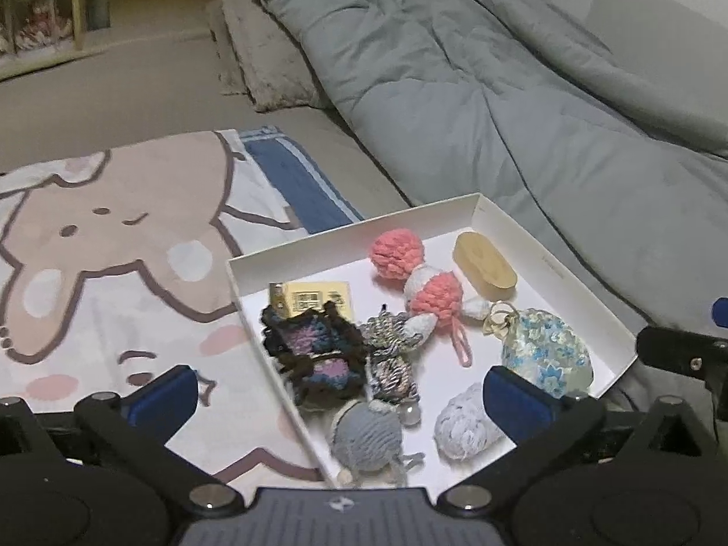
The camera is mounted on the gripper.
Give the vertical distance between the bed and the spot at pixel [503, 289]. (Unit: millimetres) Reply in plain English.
Its height is 31 mm.
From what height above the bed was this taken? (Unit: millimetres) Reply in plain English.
The camera is at 320 mm.
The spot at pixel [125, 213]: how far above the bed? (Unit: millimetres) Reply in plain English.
Its height is 0 mm.
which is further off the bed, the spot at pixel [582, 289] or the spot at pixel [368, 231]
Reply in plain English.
It's the spot at pixel [582, 289].
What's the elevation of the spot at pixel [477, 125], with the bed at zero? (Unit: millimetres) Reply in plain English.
It's 98 mm up.
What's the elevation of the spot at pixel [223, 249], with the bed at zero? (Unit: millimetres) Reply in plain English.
It's 0 mm up.
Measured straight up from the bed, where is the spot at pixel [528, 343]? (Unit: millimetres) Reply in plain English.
It's 44 mm up.
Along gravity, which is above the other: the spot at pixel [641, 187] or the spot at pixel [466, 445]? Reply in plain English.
It's the spot at pixel [641, 187].
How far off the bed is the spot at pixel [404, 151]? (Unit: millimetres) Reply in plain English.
It's 38 mm up.
